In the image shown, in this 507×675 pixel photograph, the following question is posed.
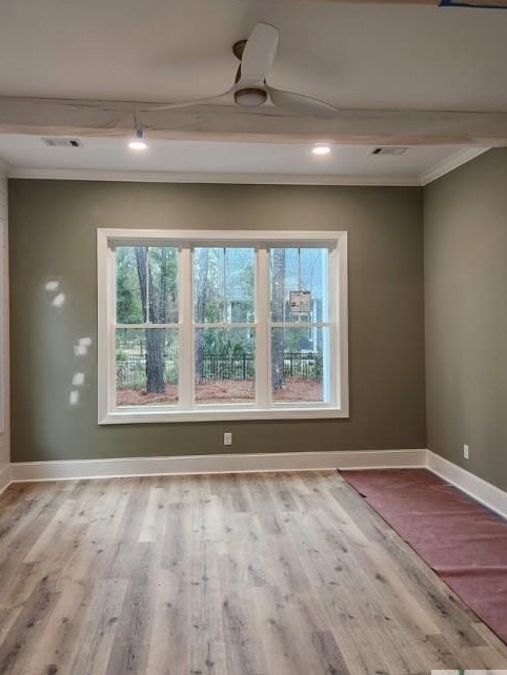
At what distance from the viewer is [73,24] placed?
221 centimetres

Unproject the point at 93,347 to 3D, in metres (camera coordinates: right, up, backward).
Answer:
(-1.50, -0.09, -4.53)

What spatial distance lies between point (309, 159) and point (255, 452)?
2769 millimetres

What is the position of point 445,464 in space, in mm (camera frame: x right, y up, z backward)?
(1761, -1158, -4509)

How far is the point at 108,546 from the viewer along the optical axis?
319cm

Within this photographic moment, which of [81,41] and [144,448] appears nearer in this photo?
[81,41]

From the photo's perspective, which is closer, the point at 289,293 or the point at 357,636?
the point at 357,636

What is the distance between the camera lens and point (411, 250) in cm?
486

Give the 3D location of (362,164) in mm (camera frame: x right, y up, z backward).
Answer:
(983, 1563, -4307)

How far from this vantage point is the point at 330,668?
81.7 inches

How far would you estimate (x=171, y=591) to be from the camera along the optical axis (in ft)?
8.69

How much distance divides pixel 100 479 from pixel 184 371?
4.09 feet

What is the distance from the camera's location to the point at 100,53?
8.05ft

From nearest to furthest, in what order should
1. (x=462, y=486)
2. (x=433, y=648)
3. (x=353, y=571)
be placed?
1. (x=433, y=648)
2. (x=353, y=571)
3. (x=462, y=486)

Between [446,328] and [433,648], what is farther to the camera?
[446,328]

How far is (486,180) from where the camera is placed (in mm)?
3768

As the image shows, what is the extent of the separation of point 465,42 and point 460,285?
2202 mm

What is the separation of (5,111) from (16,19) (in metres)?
0.95

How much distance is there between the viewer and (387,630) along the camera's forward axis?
2.32 m

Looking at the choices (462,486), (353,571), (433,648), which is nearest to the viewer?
(433,648)

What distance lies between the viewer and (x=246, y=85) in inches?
91.7

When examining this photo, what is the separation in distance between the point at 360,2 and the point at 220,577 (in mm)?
2855

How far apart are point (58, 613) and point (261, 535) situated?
53.1 inches
